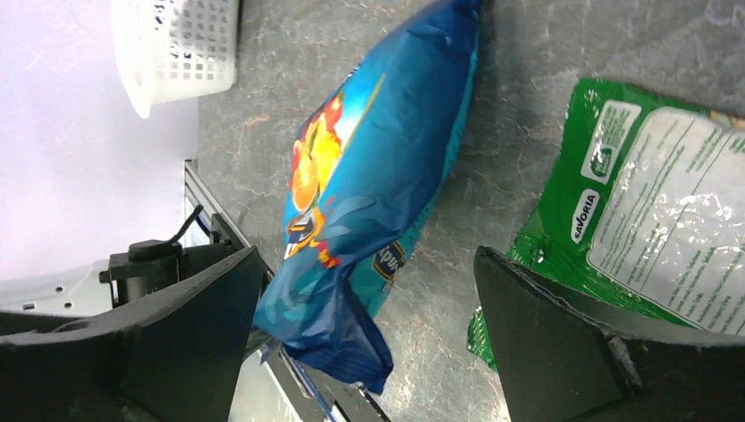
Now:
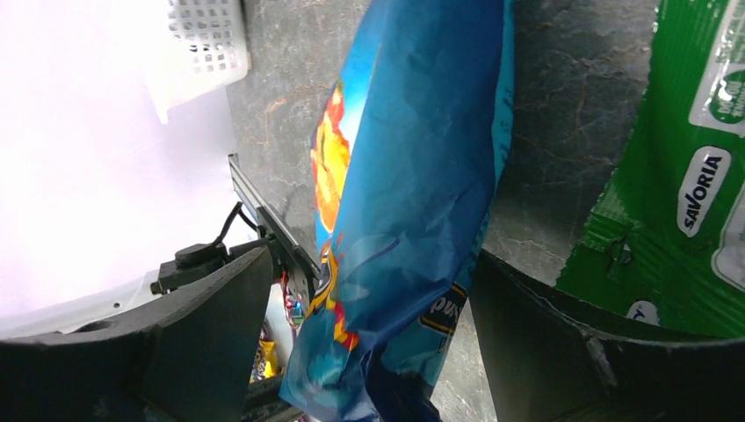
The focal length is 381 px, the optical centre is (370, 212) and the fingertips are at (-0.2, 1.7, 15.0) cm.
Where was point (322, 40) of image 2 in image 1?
[320, 74]
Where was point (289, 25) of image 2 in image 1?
[287, 54]
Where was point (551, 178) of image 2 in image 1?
[496, 204]
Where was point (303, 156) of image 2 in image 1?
[278, 169]
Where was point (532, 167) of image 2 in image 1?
[483, 195]
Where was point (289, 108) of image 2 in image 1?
[272, 125]
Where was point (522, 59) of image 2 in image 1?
[485, 119]
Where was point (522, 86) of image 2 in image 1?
[483, 138]
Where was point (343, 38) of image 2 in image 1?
[340, 76]
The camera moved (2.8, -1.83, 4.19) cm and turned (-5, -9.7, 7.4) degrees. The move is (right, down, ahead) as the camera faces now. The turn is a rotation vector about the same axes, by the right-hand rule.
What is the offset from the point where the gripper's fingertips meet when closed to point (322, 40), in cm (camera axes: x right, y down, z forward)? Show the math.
In image 1: (320, 74)
Lens distortion: small
With the camera's turn undone = (320, 74) rotated by (5, 9.7, -7.4) degrees = (364, 41)
Disparity in x = 364 - 322 = 42 px
Pixels from centre = 364 - 370 = -6 px
Depth = (focal length * move right - pixels from centre * move ahead) / disparity = (381 * 2.8 - (-6) * 4.19) / 42 = (1066.8 - (-25.14)) / 42 = 1091.94 / 42 = 26.0 cm
Right of the camera = (x - centre x) * depth / focal length = (322 - 370) * 26.0 / 381 = -3.3 cm
Down from the camera = (y - centre y) * depth / focal length = (40 - 212) * 26.0 / 381 = -11.7 cm
Offset = (right, down, depth) - fingertips = (-3.3, -11.7, 26.0) - (-0.2, 1.7, 15.0) = (-3.1, -13.4, 11.0) cm
Would the fingertips close on that exact spot? no
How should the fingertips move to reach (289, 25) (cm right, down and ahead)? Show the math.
In image 1: (287, 54)
Lens distortion: small
With the camera's turn undone = (287, 54) rotated by (5, 9.7, -7.4) degrees = (329, 27)
Disparity in x = 329 - 289 = 40 px
Pixels from centre = 329 - 370 = -41 px
Depth = (focal length * move right - pixels from centre * move ahead) / disparity = (381 * 2.8 - (-41) * 4.19) / 40 = (1066.8 - (-171.79)) / 40 = 1238.59 / 40 = 31.0 cm
Right of the camera ≈ -6.7 cm
Down from the camera ≈ -15.4 cm
Offset = (right, down, depth) - fingertips = (-6.7, -15.4, 31.0) - (-0.2, 1.7, 15.0) = (-6.5, -17.1, 16.0) cm
Would the fingertips close on that exact spot? no
